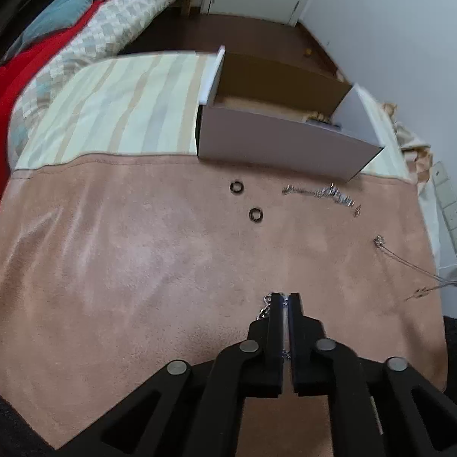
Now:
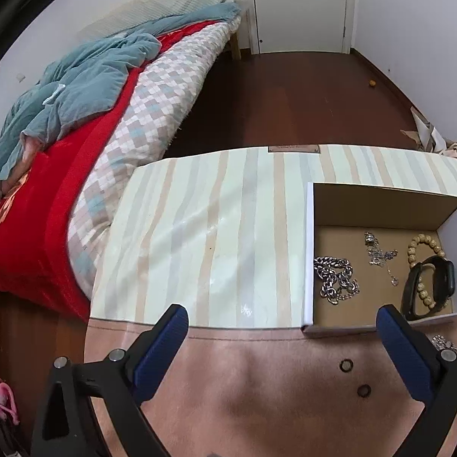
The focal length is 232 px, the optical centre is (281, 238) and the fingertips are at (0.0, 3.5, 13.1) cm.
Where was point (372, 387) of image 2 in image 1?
[265, 212]
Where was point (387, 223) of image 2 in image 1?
[289, 102]
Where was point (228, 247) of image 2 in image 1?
[147, 103]
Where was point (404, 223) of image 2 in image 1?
[300, 102]
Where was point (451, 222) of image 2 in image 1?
[342, 106]
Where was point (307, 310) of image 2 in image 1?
[204, 92]
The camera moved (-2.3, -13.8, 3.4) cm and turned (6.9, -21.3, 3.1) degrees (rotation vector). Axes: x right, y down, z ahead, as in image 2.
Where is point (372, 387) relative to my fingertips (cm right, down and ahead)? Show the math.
In image 1: (265, 212)
Lens distortion: too large to triangulate
Estimated depth ≈ 17.3 cm
Right of the camera ≈ 8.7 cm
Down from the camera ≈ 14.0 cm
Offset = (right, down, depth) − fingertips = (8.7, 14.0, 17.3) − (0.0, 3.5, 13.1) = (8.7, 10.5, 4.2) cm
If I closed now, would that point be between the fingertips? no
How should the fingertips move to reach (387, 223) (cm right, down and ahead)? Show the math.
In image 1: (289, 102)
Lens distortion: too large to triangulate
Estimated depth ≈ 23.7 cm
Right of the camera ≈ 11.7 cm
Down from the camera ≈ -1.7 cm
Offset = (right, down, depth) − fingertips = (11.7, -1.7, 23.7) − (0.0, 3.5, 13.1) = (11.7, -5.2, 10.6) cm
If I closed now, would that point be between the fingertips? no
